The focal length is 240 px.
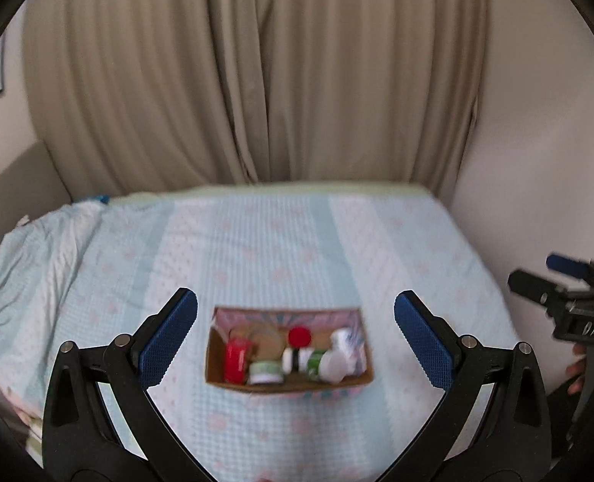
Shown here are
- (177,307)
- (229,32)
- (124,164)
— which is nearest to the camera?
(177,307)

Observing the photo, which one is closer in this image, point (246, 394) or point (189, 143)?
point (246, 394)

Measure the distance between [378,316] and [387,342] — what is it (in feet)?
0.24

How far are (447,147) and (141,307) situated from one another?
134.0 cm

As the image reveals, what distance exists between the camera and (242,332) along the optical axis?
0.52 metres

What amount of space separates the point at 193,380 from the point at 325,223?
2.020 feet

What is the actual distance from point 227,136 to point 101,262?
2.198ft

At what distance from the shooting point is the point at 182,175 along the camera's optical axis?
2.884 ft

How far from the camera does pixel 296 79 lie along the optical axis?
0.70 metres

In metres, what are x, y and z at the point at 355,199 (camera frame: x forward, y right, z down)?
(0.869, 0.222, -0.157)

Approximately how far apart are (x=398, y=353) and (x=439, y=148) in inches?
36.34

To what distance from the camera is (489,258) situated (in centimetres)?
75.7

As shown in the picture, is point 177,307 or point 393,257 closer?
point 177,307

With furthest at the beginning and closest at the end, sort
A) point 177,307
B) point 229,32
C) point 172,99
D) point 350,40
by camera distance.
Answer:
point 172,99 → point 350,40 → point 229,32 → point 177,307

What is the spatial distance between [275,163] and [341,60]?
1.720 feet

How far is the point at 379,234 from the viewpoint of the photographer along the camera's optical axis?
756mm

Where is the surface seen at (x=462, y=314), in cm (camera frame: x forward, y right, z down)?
(53.6, 47.9, 22.3)

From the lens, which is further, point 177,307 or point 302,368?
point 302,368

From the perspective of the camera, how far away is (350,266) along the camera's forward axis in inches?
26.38

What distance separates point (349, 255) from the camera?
69.8 cm

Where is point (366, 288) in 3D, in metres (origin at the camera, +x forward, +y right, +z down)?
(0.621, 0.192, 0.133)

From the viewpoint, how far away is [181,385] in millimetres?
418

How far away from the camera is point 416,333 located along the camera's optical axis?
9.0 cm
